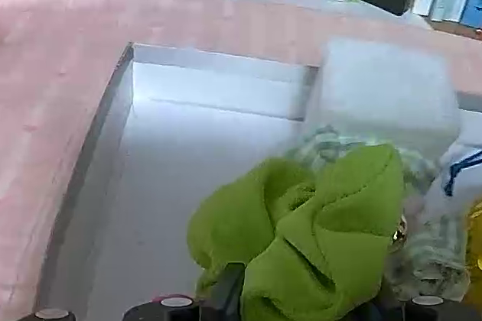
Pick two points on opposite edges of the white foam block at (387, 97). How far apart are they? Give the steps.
Actual size ≈ 6.5 cm
Endpoints: (313, 80), (460, 115)
Size in pixels = √((460 - 313)² + (115 - 80)²) = 151 px
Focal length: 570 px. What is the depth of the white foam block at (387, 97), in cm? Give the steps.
Distance = focal length · actual size / size in pixels = 570 · 6.5 / 151 = 24.5 cm
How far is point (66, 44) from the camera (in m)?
0.308
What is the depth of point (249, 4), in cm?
40.5
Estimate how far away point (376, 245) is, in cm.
12.7
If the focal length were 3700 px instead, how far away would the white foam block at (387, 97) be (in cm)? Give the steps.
Distance = focal length · actual size / size in pixels = 3700 · 6.5 / 151 = 159.3 cm
